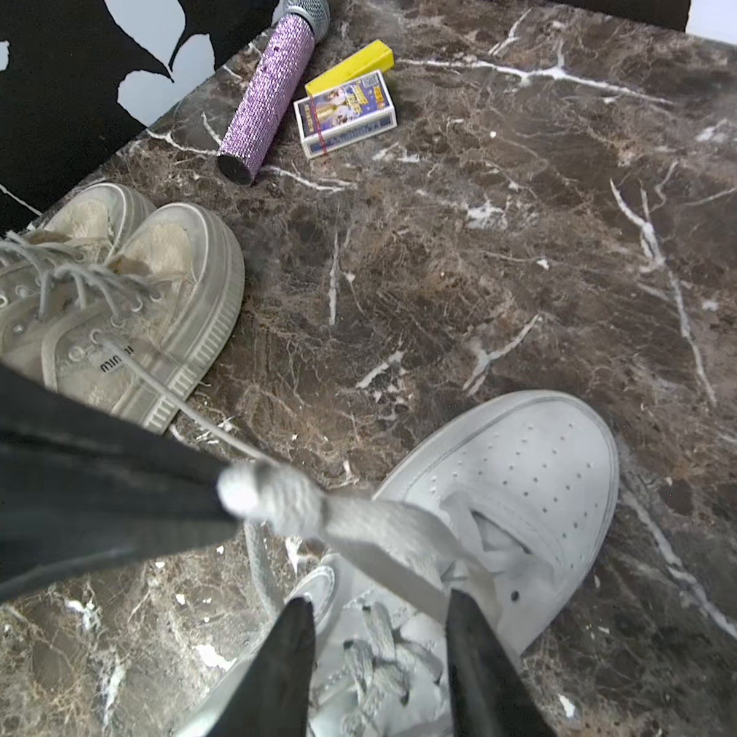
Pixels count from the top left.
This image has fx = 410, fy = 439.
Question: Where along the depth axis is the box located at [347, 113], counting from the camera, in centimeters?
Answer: Roughly 37.7 centimeters.

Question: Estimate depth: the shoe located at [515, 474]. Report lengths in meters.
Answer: The camera is 0.180 meters from the shoe located at [515, 474].

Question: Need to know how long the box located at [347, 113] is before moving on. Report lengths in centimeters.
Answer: I'd guess 8.8 centimeters.

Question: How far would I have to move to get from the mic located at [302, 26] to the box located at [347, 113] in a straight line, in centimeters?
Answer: Roughly 12.8 centimeters in a straight line.

